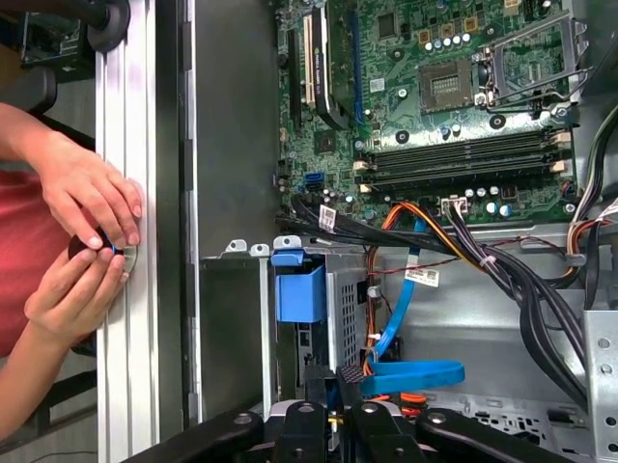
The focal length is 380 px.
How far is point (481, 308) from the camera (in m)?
0.317
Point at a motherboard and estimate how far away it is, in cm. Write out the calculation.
Location: (400, 110)
Opposite edges: (280, 112), (569, 112)
Size in the image = 569 - 280 = 289 px
Actual size: about 24.5 cm
Depth = focal length * actual size / size in the image = 380 * 24.5 / 289 = 32.2 cm
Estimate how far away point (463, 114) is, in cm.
31.3
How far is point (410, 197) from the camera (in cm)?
32.3
